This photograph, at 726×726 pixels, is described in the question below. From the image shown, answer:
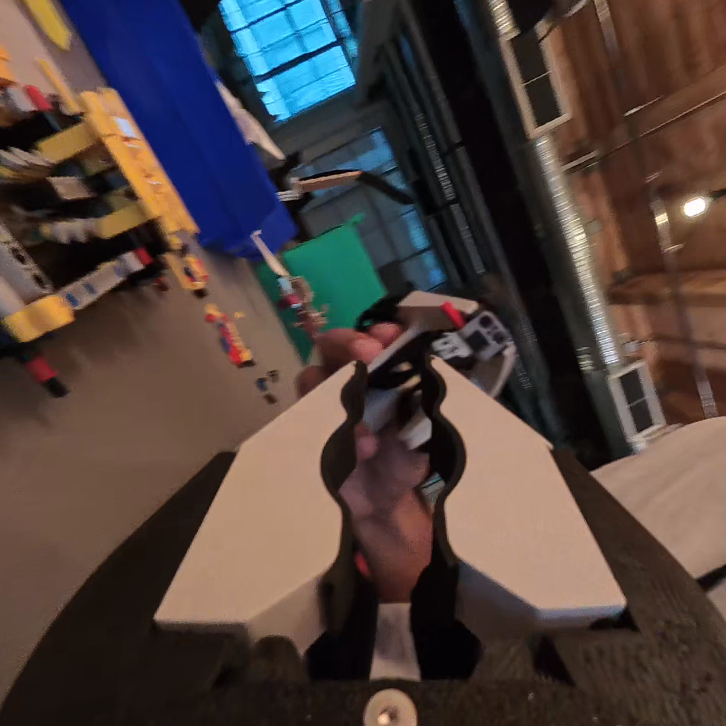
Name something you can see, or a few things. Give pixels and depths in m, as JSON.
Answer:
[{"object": "table", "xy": [36, 477], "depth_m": 0.159}, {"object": "half-built yellow lego car", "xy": [36, 214], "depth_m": 0.187}, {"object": "red pin", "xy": [453, 316], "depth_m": 0.186}]

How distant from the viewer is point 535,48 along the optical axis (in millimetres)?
3326

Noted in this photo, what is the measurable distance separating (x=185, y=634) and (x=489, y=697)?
1.61 inches

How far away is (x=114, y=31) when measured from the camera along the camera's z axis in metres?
0.517

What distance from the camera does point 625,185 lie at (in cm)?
386.0

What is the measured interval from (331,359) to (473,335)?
12.0 cm

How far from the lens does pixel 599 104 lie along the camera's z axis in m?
3.778

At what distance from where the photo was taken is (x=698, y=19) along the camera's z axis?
8.993 feet

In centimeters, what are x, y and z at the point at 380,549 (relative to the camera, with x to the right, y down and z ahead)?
(1.7, 16.0, 36.8)

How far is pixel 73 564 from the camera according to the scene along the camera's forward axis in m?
0.152

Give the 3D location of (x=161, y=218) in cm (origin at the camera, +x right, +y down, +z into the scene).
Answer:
(-8.7, -6.1, 21.5)

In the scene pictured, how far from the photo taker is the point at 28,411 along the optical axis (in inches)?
6.79

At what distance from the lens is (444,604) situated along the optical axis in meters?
0.231

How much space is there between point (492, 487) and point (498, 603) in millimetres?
23
